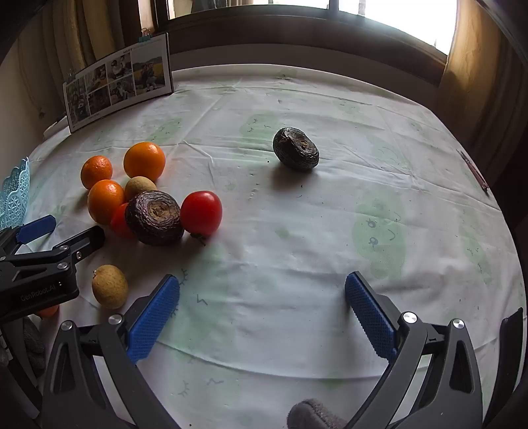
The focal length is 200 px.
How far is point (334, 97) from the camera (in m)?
0.286
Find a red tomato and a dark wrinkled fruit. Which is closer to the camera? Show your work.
Red tomato: pixel (200, 213), depth ≈ 11.7 cm
Dark wrinkled fruit: pixel (296, 151), depth ≈ 15.2 cm
Compare the depths: 11.7 < 15.2
Closer to the camera: red tomato
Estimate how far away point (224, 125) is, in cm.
22.0
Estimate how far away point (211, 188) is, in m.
0.159
